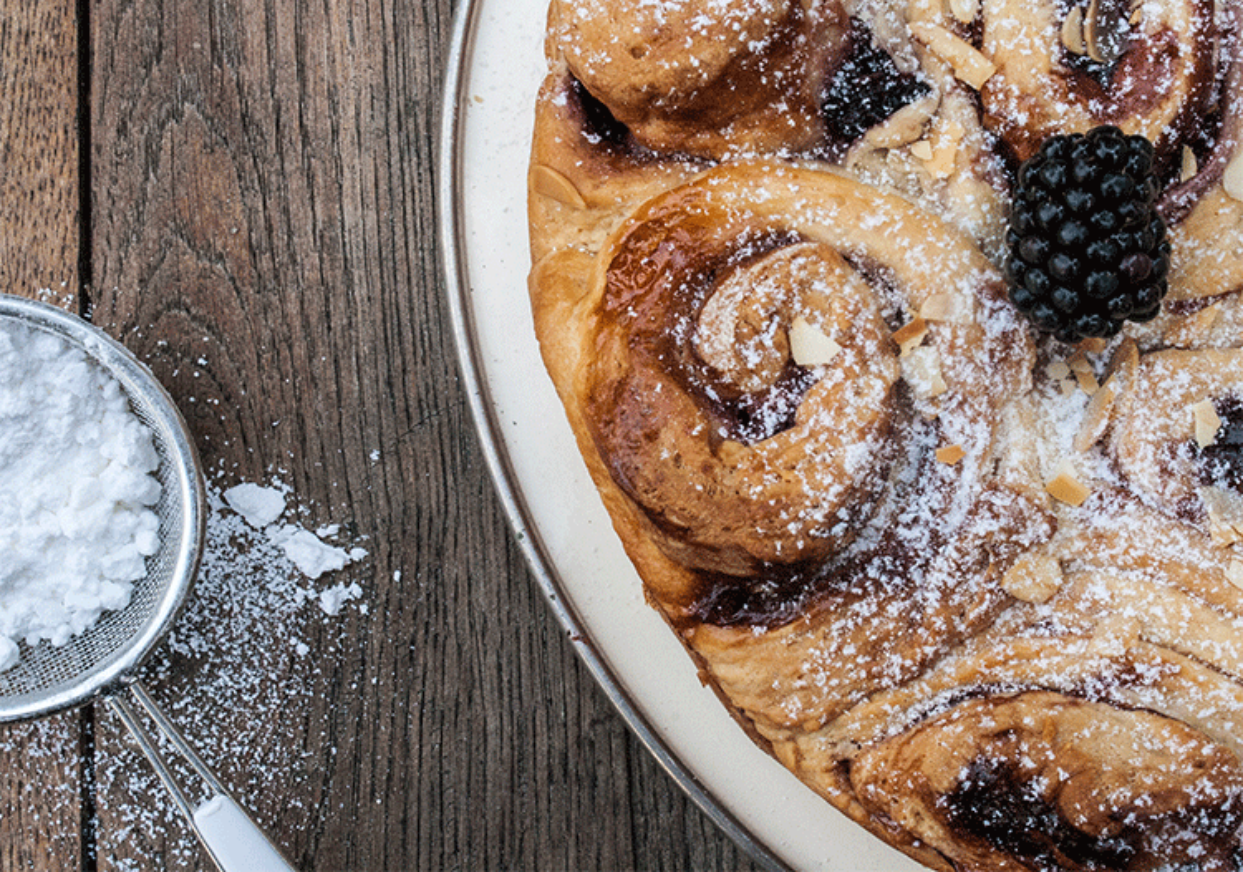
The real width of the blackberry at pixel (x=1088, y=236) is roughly 0.022 m.
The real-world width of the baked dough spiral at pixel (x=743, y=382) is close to 0.061 m.
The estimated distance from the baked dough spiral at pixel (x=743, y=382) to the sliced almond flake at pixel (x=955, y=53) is 0.058 m.
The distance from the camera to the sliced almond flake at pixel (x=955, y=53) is 0.228 m.
